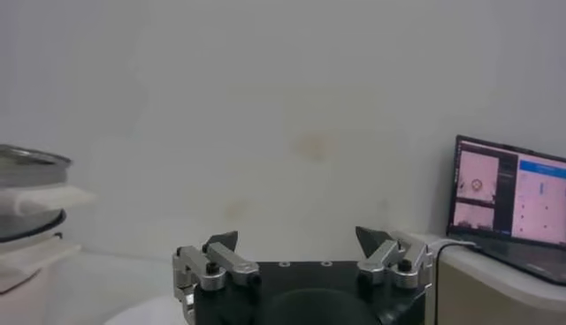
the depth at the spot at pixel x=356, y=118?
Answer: 0.710 m.
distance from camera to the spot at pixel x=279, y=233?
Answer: 0.693 m.
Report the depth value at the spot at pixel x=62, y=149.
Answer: 0.628 m.
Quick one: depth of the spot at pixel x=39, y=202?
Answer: 0.269 m.
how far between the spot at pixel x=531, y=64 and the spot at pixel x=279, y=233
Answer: 0.818 m.
